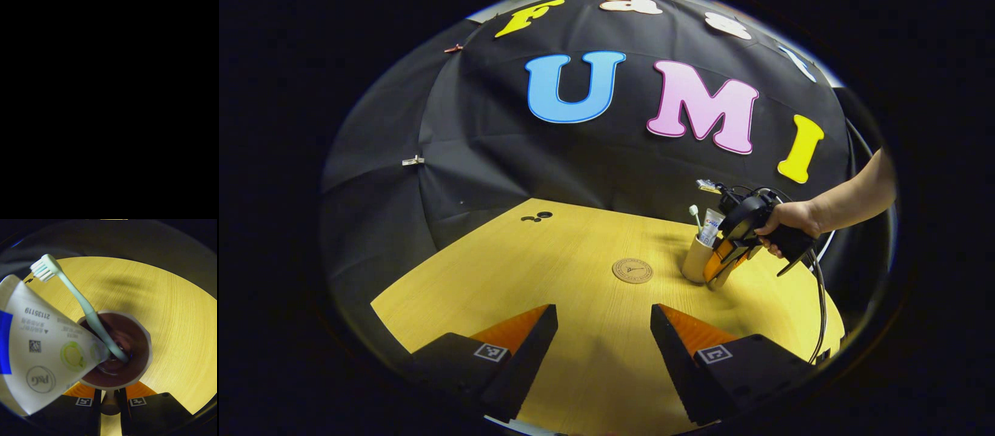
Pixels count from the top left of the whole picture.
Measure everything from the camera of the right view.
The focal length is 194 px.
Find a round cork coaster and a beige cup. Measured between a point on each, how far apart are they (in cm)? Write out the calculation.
Round cork coaster: at (633, 270), depth: about 40.3 cm
Beige cup: at (696, 260), depth: about 36.4 cm
Offset in the image plane: about 13.1 cm
Depth offset = 40.3 - 36.4 = 3.9 cm
Straight-line distance = sqrt(offset in the image plane^2 + depth offset^2) = sqrt(13.1^2 + 3.9^2) = 13.7 cm
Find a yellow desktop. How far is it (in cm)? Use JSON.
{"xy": [558, 266], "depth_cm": 39.2}
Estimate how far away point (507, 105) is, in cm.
48.3
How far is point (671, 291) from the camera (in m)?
0.34
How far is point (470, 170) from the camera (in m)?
0.58
